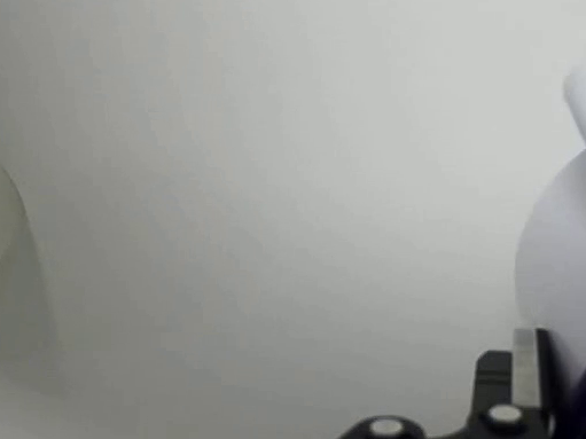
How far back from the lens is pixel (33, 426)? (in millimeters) 470 millimeters.
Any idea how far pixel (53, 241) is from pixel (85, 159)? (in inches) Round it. 2 inches.
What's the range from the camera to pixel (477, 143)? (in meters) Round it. 0.30 meters.
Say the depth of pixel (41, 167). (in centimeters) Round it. 36 centimeters.
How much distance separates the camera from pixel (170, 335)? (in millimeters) 402 millimeters.
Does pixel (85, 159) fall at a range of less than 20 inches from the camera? Yes.
